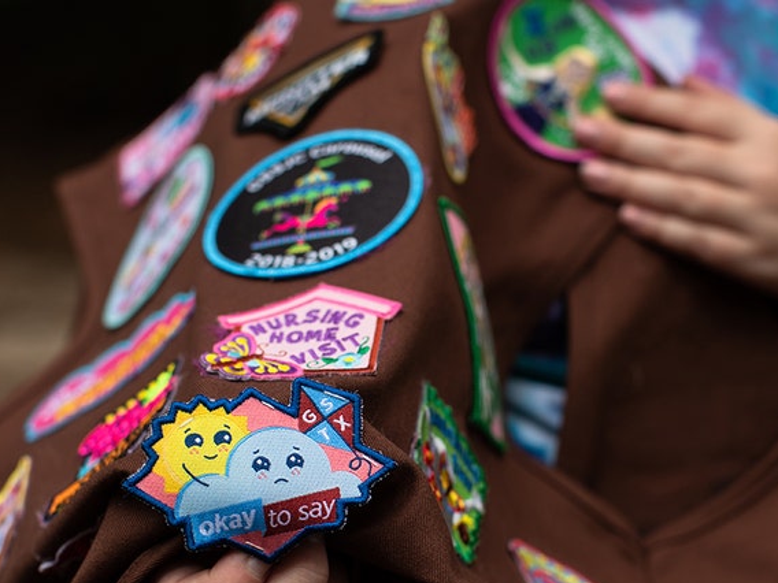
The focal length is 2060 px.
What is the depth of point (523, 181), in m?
0.77
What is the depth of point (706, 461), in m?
0.77
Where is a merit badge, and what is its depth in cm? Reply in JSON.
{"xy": [259, 465], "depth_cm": 56.6}
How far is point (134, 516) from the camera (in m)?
0.58
